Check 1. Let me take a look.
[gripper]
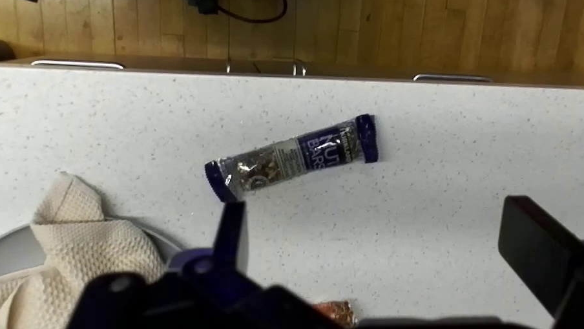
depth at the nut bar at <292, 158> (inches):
17.1
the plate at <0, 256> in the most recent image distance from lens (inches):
17.1
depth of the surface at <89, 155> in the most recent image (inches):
16.9
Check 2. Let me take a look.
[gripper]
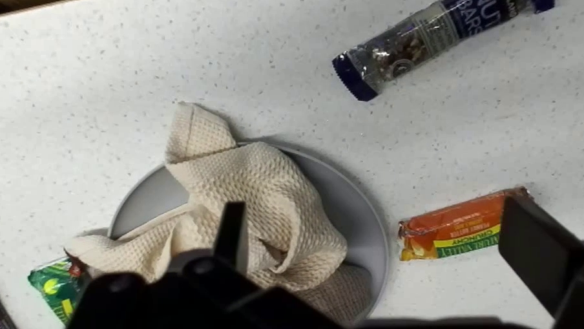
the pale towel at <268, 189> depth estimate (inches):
15.0
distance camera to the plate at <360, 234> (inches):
17.4
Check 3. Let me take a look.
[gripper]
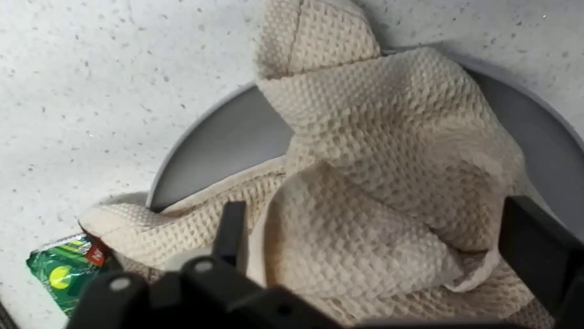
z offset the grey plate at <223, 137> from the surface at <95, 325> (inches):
6.3
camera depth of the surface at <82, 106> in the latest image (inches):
10.1
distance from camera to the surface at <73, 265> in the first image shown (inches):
15.3
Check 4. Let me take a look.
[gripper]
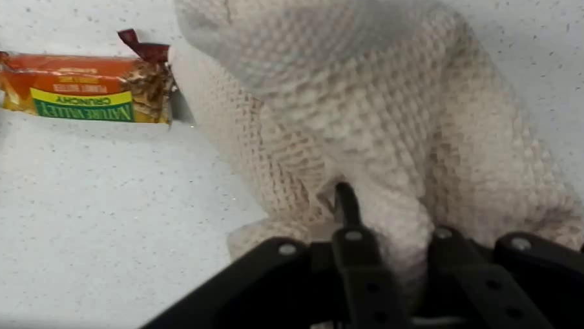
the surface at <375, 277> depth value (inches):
3.9
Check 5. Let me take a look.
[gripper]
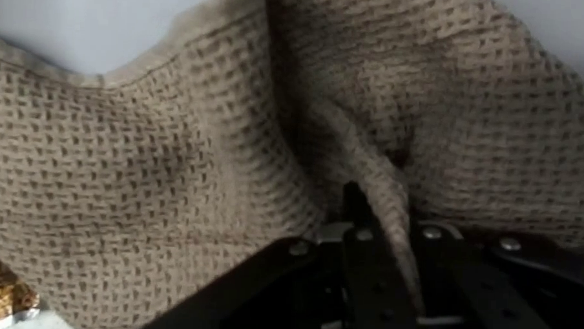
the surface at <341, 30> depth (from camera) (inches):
6.2
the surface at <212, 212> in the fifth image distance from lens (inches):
6.5
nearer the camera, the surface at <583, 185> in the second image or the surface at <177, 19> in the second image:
surface at <177, 19> in the second image
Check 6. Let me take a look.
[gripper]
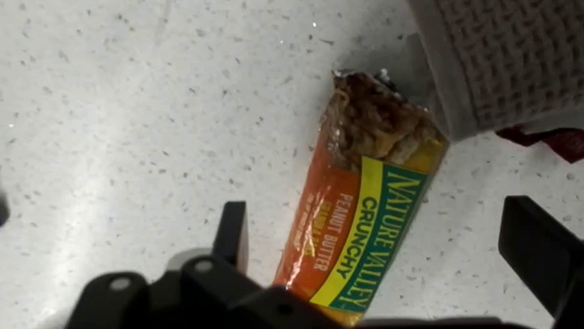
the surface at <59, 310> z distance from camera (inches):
9.1
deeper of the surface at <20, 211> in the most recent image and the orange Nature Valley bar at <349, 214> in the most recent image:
surface at <20, 211> in the most recent image
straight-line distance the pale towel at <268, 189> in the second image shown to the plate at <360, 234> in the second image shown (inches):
4.4
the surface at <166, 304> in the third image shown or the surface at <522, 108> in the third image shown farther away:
surface at <522, 108> in the third image shown
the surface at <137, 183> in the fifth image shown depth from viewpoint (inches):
6.4
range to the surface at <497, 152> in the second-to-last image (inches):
5.8
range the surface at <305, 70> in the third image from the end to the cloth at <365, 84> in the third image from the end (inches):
0.7
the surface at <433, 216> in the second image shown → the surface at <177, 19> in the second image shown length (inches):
10.9
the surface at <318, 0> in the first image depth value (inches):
49.9
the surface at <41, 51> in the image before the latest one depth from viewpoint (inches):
7.0
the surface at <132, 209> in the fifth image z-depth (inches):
6.6
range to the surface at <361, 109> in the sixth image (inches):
6.5
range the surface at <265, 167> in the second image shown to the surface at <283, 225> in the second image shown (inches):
1.9
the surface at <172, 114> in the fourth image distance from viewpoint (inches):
14.0
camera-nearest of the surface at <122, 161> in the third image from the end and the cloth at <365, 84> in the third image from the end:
cloth at <365, 84> in the third image from the end
